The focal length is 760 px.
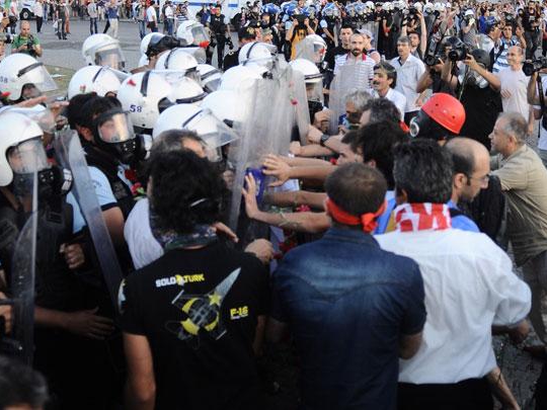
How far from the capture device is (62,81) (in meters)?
18.5

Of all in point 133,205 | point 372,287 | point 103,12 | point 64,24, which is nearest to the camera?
point 372,287

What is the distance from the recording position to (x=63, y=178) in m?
3.59

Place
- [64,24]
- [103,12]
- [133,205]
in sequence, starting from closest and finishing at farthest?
[133,205]
[64,24]
[103,12]

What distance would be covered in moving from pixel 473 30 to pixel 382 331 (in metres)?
20.6

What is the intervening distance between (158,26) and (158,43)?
28999 millimetres

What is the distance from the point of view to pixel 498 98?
8.17 meters

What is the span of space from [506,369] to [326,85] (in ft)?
21.9

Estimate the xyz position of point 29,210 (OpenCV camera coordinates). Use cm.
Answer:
(-110, 2, 348)

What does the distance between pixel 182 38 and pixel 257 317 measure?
800 centimetres

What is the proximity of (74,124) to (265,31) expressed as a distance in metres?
11.6

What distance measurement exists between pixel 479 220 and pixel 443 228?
4.93 ft

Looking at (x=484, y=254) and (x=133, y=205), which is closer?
(x=484, y=254)

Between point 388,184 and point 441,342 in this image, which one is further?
point 388,184

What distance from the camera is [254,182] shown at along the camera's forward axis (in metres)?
4.04

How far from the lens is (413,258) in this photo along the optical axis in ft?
9.74

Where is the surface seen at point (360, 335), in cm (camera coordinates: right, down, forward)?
(31, 47, 274)

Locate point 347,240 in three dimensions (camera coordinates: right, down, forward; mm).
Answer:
(274, 130, 2795)

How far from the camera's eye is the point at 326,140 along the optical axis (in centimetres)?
585

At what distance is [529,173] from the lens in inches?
192

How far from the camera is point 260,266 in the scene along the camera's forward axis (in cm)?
297

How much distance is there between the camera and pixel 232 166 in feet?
13.9

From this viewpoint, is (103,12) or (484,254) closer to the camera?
(484,254)
